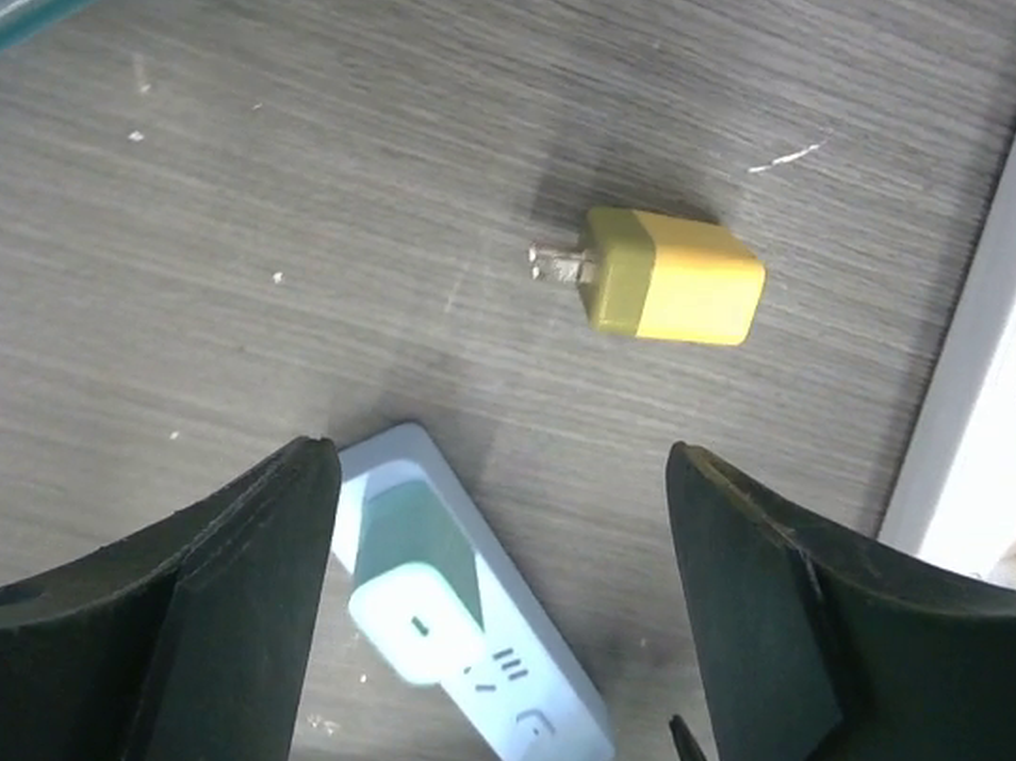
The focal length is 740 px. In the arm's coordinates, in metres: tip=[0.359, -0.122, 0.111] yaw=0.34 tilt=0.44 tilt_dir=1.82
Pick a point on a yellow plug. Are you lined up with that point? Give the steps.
Yellow plug: at (656, 275)
Going straight down, the gripper lands at: (490, 296)
Error right in the image: about 0.042 m
Error up in the image: about 0.021 m
Image right, in the arm's axes = (cos(yaw), sin(yaw)) = (cos(0.34), sin(0.34)) = (0.943, 0.333)
Image up, in the arm's axes = (-sin(yaw), cos(yaw)) = (-0.333, 0.943)
Move = error right * image right + error up * image up = 0.042 * (0.943, 0.333) + 0.021 * (-0.333, 0.943) = (0.033, 0.034) m
Goal = tip + move = (0.359, -0.122) + (0.033, 0.034) = (0.392, -0.088) m
Length of the move = sqrt(0.033^2 + 0.034^2) = 0.047 m
Lined up (within 0.02 m)? 0.047 >= 0.02, so no
